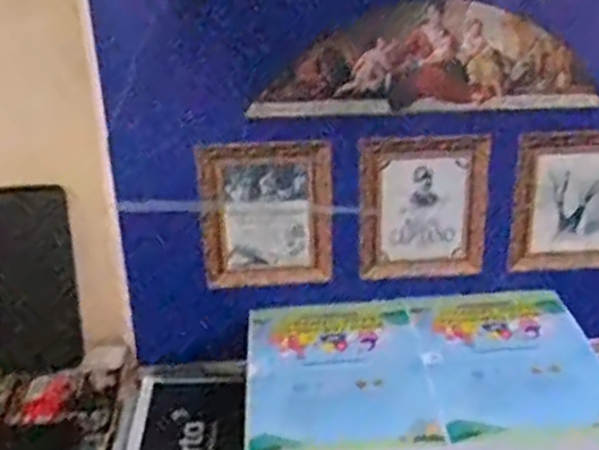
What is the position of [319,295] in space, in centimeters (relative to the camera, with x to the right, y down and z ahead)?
(2.1, 7.0, 79.5)

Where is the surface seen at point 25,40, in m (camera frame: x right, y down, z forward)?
(-0.234, -0.159, 0.695)

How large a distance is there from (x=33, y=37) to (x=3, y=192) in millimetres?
147

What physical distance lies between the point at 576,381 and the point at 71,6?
1.772 feet

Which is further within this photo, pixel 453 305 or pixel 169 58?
pixel 453 305

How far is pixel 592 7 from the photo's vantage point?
2.296 feet

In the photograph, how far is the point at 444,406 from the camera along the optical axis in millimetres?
658

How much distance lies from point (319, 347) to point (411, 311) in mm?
107

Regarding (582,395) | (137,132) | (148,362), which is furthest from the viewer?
(148,362)

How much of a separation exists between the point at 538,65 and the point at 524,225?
0.167 meters

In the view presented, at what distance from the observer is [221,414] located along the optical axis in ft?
2.479

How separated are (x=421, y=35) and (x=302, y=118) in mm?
130

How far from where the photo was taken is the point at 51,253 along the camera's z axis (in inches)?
30.37

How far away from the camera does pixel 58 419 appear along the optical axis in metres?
0.689

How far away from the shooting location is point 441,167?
0.751 meters

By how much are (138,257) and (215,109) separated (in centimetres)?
17.1

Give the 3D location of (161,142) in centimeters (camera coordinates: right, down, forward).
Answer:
(-12.6, -7.6, 73.6)

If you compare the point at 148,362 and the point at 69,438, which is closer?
the point at 69,438

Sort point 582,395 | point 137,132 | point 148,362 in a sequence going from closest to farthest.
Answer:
point 582,395, point 137,132, point 148,362

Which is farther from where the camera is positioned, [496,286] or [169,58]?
[496,286]

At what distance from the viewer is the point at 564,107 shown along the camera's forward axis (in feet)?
2.413

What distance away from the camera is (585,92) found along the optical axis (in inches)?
28.93

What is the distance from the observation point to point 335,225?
0.773 m
